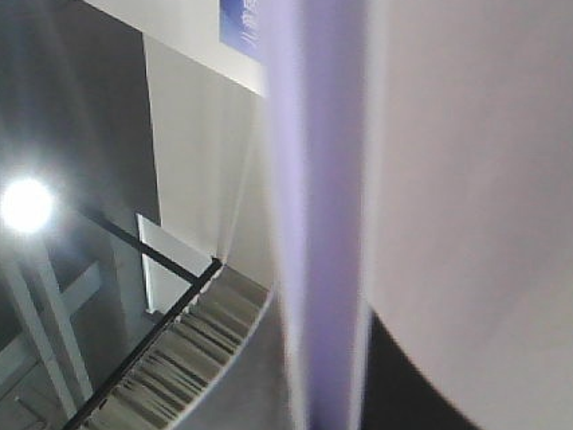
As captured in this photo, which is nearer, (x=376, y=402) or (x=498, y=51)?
(x=376, y=402)

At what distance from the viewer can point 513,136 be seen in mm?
383

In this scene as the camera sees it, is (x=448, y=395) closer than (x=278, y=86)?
No

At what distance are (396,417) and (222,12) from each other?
1.974 metres

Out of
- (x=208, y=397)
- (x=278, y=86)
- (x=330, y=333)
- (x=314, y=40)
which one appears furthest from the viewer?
(x=314, y=40)

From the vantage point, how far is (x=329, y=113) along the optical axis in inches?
7.98

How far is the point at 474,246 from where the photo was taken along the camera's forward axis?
1.402 feet

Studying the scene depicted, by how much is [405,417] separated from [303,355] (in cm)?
1.9

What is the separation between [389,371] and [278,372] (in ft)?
0.053

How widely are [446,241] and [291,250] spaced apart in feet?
1.206

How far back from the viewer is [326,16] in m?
0.208

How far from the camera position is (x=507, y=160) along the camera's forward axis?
391 mm

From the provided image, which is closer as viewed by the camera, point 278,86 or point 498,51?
point 278,86

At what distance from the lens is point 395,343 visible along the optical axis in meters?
0.096

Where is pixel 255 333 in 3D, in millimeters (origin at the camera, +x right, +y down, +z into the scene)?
(-4, 17, 97)

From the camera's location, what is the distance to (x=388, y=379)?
3.53 inches

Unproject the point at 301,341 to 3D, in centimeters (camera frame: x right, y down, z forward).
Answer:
(0.2, 1.8, 9.5)

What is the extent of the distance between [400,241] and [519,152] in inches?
4.43

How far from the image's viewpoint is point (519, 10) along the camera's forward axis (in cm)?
34.8

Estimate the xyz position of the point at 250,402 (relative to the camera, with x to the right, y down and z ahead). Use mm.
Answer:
(-4, 22, 82)

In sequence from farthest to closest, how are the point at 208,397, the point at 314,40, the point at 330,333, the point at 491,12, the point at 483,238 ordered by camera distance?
the point at 483,238 → the point at 491,12 → the point at 314,40 → the point at 330,333 → the point at 208,397

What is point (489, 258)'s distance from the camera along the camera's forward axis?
42.4 cm

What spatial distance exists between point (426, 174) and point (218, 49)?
1728 millimetres
